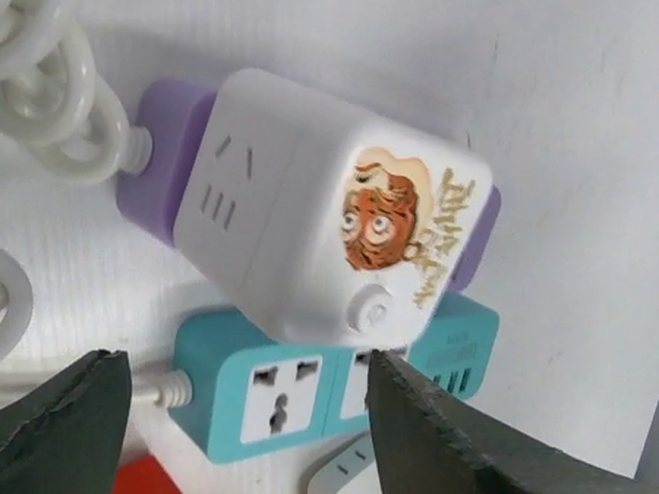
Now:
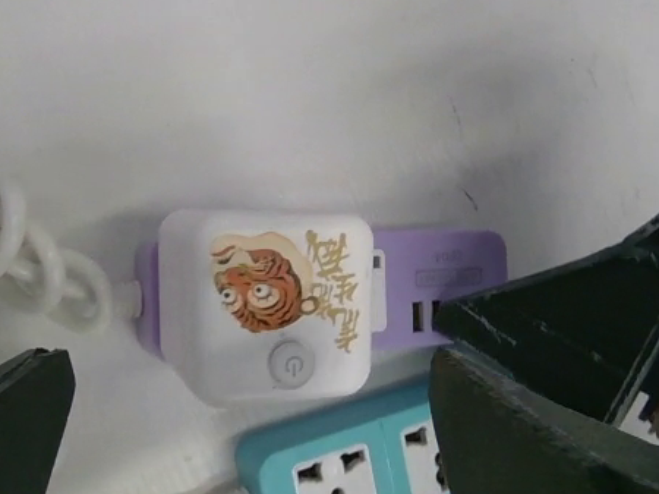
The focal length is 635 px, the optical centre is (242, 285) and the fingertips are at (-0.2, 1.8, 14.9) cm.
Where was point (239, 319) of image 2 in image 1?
[347, 250]
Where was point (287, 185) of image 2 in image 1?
[326, 59]
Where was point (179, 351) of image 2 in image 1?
[232, 255]
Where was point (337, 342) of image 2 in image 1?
[415, 295]
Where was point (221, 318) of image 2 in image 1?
[331, 244]
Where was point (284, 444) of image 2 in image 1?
[250, 342]
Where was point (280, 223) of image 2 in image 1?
[425, 150]
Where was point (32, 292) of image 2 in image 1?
[23, 110]
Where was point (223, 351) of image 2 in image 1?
[317, 280]
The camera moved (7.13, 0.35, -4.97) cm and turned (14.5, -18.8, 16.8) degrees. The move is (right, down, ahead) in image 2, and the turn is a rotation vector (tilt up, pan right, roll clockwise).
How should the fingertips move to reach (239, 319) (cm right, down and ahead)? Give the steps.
Same point in image 1: (347, 250)
Lens distortion: small
Without the rotation = (347, 250) rotated by (-14.5, 18.8, -16.8) degrees = (591, 350)
Shift in x = 591 - 239 = 352 px
Pixels from centre = 591 - 242 = 349 px
Depth = (focal length * move right - pixels from centre * move ahead) / shift = (635 * 7.13 - 349 * (-4.97)) / 352 = (4527.55 - (-1734.53)) / 352 = 6262.08 / 352 = 17.8 cm
Right of the camera = (x - centre x) * depth / focal length = (239 - 242) * 17.8 / 635 = -0.1 cm
Down from the camera = (y - centre y) * depth / focal length = (319 - 285) * 17.8 / 635 = 1.0 cm
From the fingertips = (right, down, depth) - fingertips = (-0.1, 1.0, 17.8) - (-0.2, 1.8, 14.9) = (0.1, -0.8, 2.9) cm
Would the fingertips close on that exact spot? no
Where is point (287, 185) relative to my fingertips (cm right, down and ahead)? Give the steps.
Same point in image 1: (326, 59)
Lens distortion: small
Without the rotation = (326, 59) rotated by (-14.5, 18.8, -16.8) degrees = (491, 171)
Shift in x = 491 - 287 = 204 px
Pixels from centre = 491 - 242 = 249 px
Depth = (focal length * move right - pixels from centre * move ahead) / shift = (635 * 7.13 - 249 * (-4.97)) / 204 = (4527.55 - (-1237.53)) / 204 = 5765.08 / 204 = 28.3 cm
Right of the camera = (x - centre x) * depth / focal length = (287 - 242) * 28.3 / 635 = 2.0 cm
Down from the camera = (y - centre y) * depth / focal length = (185 - 285) * 28.3 / 635 = -4.5 cm
From the fingertips = (right, down, depth) - fingertips = (2.0, -4.5, 28.3) - (-0.2, 1.8, 14.9) = (2.2, -6.3, 13.4) cm
Would the fingertips close on that exact spot? no
